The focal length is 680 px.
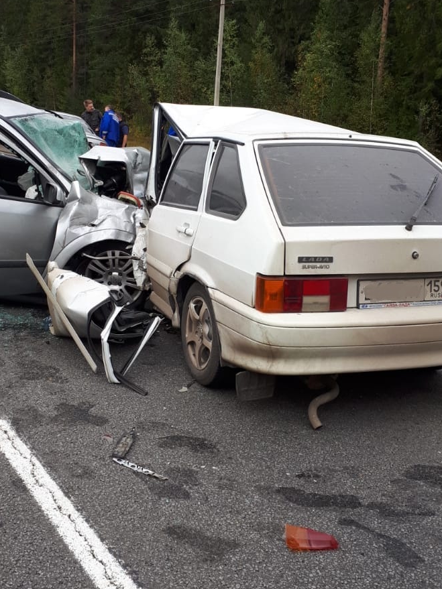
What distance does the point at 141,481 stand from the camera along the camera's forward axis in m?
3.17

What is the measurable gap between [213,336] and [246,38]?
42.2 metres

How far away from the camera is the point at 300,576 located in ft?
8.28

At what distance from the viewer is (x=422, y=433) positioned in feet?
12.5

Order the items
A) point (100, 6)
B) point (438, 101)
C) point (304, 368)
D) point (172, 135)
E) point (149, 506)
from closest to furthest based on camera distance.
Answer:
1. point (149, 506)
2. point (304, 368)
3. point (172, 135)
4. point (438, 101)
5. point (100, 6)

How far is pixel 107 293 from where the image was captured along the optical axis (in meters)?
4.73

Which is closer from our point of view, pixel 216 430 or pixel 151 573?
pixel 151 573

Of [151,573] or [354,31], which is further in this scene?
[354,31]

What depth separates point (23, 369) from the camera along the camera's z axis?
15.2 ft

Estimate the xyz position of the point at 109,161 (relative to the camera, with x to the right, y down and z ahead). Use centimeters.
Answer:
(-109, -131, 663)

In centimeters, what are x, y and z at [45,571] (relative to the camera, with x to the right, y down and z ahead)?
(-63, 99, 250)

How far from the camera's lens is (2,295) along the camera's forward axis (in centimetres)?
582

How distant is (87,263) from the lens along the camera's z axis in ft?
18.8

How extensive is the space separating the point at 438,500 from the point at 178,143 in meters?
4.25

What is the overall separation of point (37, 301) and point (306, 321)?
3414mm

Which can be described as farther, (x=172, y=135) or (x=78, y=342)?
(x=172, y=135)

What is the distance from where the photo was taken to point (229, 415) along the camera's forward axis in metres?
3.97

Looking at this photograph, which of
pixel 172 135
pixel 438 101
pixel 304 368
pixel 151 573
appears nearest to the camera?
pixel 151 573

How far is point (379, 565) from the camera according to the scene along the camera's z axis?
8.54 ft

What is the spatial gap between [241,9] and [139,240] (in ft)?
148

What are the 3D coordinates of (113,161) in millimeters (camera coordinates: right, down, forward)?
(-1061, -1314, 6687)

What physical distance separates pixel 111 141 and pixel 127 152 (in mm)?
7411

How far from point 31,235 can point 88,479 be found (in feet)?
10.0
